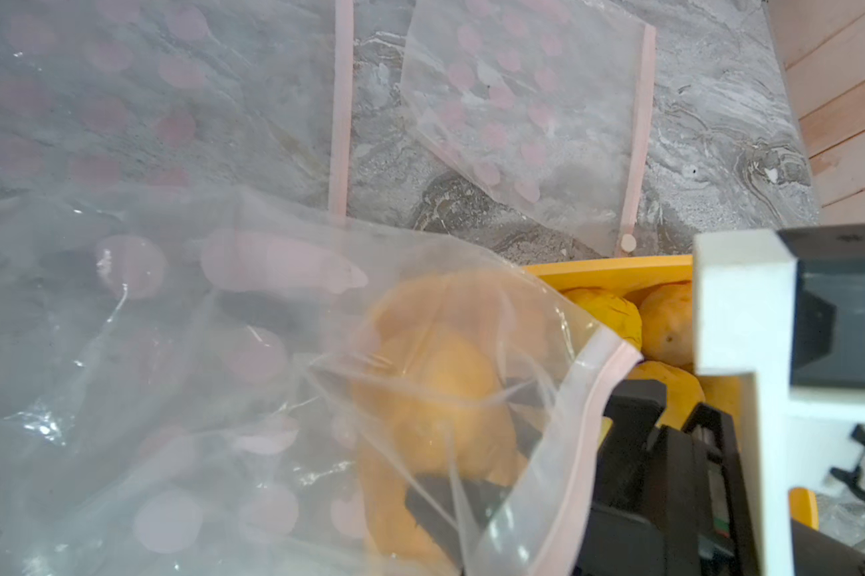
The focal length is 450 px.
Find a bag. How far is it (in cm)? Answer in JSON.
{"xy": [529, 62], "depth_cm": 41.1}
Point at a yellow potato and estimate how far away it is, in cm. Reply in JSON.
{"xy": [667, 305], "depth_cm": 36.5}
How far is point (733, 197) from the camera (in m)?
0.485
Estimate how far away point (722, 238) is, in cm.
11.4
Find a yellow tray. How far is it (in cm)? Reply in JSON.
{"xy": [631, 275], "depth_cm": 33.9}
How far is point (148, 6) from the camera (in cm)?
30.4
